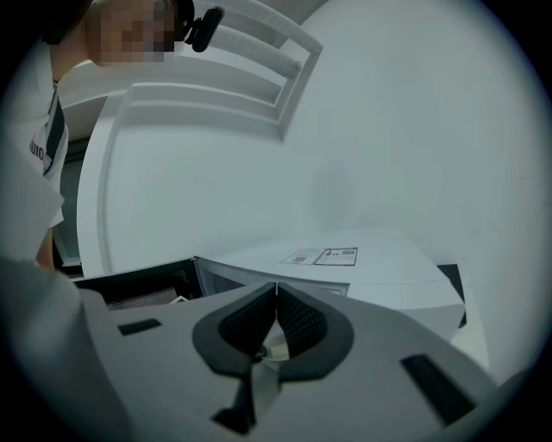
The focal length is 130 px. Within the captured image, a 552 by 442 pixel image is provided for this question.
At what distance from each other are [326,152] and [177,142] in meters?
0.693

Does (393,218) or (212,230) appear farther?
(212,230)

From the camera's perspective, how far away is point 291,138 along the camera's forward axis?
74.6cm

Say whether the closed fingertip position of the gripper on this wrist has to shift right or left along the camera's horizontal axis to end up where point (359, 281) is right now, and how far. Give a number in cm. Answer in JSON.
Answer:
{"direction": "right", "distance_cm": 7.0}

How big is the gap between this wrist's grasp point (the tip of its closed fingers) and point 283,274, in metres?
0.028

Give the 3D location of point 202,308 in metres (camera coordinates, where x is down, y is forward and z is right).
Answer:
(0.052, 0.060, -0.042)

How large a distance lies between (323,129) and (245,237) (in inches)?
25.85

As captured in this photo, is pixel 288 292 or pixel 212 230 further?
pixel 212 230

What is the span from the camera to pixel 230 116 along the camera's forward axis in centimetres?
61.7

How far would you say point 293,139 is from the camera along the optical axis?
73.0 cm

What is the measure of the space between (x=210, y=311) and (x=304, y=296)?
5.9 cm

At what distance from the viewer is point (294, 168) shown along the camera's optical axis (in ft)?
2.473

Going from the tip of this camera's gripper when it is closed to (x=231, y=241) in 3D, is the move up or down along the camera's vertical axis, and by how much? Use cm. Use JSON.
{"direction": "down", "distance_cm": 4.8}

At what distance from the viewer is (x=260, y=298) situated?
8.4cm

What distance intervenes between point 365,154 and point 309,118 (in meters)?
0.391

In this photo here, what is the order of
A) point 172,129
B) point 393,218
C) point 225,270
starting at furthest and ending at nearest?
point 172,129 > point 393,218 > point 225,270

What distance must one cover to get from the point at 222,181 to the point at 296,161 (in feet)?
1.437

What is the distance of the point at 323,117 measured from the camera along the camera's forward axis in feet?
1.803

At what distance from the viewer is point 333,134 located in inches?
20.76

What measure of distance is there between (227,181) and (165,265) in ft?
1.449

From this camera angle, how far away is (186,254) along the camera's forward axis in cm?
44.2

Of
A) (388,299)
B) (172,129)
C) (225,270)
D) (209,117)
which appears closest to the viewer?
(388,299)

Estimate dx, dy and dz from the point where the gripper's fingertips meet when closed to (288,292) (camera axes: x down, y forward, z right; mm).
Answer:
(1, -19, 16)

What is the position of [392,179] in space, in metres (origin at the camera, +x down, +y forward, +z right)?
(-0.142, 0.372, 0.417)

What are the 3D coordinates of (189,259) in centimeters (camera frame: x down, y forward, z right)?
(10.1, 28.0, -21.3)

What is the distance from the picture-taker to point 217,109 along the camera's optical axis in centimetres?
57.2

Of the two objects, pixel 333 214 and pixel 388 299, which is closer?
pixel 388 299
